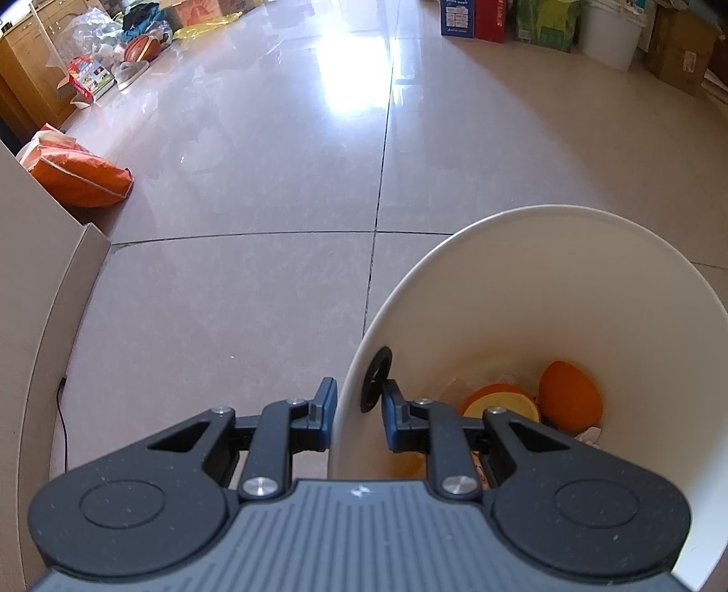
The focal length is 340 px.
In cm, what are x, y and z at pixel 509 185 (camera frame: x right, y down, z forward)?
(24.4, -19.1, 49.0)

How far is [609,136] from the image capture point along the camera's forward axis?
507mm

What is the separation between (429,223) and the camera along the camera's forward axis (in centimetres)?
48.6

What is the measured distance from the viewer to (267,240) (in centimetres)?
52.6

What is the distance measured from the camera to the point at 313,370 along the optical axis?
0.427 m

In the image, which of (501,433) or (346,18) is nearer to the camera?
(501,433)

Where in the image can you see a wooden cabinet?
[22, 77]

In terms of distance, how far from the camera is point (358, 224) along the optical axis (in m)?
0.507

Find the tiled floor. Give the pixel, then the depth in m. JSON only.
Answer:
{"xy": [255, 291], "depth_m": 0.490}

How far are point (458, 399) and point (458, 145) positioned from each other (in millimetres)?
489

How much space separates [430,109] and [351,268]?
1.296ft

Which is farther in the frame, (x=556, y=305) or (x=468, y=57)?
(x=468, y=57)

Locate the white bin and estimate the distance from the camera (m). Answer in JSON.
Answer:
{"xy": [568, 291], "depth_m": 0.175}

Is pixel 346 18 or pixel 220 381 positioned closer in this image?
pixel 220 381

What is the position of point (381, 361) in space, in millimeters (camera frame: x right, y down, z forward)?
(9, 22, 130)

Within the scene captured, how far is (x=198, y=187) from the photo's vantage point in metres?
0.619

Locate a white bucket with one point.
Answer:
(610, 32)

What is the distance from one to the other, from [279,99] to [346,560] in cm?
87.7

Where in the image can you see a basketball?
[142, 47]

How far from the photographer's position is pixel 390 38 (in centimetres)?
78.3

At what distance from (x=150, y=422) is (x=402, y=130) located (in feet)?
2.180

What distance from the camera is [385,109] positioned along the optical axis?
61.9 centimetres

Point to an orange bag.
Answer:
(77, 175)
